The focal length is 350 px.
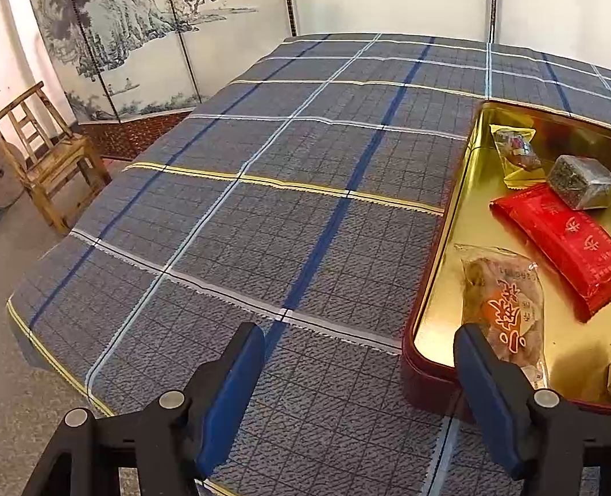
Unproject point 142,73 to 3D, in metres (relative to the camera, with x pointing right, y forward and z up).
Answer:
(-0.673, 1.173, 0.672)

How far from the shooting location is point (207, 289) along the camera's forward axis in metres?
0.228

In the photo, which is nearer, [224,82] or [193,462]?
[193,462]

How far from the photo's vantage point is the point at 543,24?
0.518 meters

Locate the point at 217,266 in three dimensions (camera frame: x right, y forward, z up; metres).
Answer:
(-0.061, 0.240, -0.013)

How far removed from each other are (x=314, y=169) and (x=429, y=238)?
4.73 inches

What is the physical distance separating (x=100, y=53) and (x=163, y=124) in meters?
0.450

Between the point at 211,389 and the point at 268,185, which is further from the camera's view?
the point at 268,185

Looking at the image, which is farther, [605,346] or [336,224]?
[336,224]

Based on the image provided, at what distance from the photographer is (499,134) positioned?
0.773 feet

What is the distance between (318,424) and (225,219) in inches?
6.71

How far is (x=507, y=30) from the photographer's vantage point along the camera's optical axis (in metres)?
0.573

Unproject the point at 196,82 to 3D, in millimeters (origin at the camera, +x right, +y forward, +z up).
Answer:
(-415, 1143, 589)

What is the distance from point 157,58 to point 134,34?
0.470 ft

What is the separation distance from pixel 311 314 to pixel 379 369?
0.170 ft

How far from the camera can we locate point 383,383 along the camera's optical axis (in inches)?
6.49

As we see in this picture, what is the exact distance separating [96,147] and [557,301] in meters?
2.073

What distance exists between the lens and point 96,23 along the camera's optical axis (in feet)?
3.351

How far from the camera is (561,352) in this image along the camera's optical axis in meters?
0.149

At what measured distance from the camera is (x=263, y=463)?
14.7 centimetres

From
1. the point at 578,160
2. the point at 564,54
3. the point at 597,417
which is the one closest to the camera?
the point at 597,417

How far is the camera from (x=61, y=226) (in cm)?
142.1

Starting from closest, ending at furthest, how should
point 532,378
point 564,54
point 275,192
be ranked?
1. point 532,378
2. point 275,192
3. point 564,54
